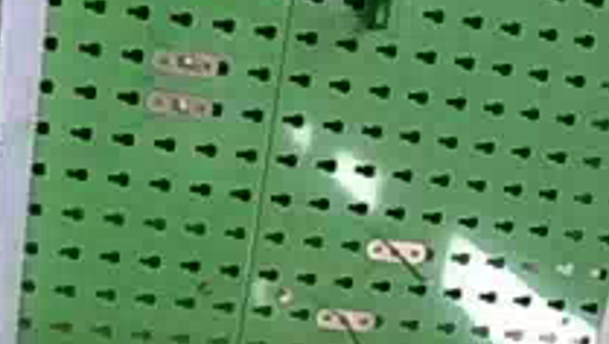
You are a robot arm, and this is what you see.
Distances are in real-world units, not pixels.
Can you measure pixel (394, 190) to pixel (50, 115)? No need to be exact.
It comes to 30 cm.

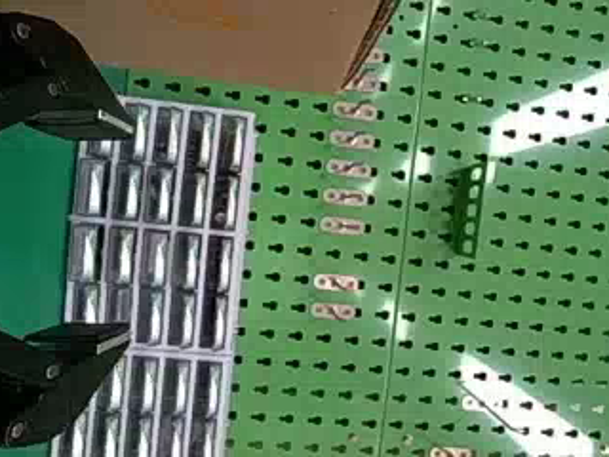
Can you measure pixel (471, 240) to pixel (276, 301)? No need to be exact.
It comes to 35 cm.

